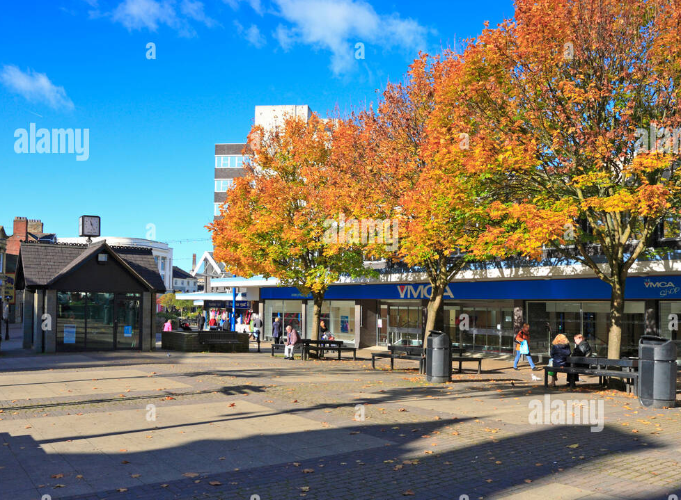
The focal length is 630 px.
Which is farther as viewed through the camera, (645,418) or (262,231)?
(262,231)

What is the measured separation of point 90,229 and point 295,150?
1739 centimetres

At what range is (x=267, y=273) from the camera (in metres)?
27.6

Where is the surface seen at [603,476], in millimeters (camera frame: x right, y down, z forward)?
(3162, 2731, 7472)

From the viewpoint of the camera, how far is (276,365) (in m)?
22.8

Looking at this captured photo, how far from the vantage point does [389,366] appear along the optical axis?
2393cm

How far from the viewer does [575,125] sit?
583 inches

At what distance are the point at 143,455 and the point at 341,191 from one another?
48.1 feet

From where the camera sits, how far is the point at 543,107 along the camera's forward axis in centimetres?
1533

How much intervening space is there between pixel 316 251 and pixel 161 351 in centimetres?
904

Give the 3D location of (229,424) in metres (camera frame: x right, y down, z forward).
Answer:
(-1.90, 2.99, 10.84)

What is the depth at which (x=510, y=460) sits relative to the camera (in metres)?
8.37

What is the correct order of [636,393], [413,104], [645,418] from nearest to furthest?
[645,418] < [636,393] < [413,104]

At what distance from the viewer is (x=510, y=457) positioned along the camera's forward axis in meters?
8.53

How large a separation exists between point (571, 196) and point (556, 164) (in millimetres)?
912

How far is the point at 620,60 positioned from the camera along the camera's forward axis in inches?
572

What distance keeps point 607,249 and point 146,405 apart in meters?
11.7

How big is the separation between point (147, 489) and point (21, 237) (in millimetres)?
75507

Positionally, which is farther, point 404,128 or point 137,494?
point 404,128

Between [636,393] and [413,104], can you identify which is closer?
[636,393]

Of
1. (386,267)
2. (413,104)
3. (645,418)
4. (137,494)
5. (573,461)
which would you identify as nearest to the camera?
(137,494)

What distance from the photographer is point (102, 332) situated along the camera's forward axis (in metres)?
28.8

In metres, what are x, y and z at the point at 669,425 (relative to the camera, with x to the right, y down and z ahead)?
(5.73, 3.07, 10.80)
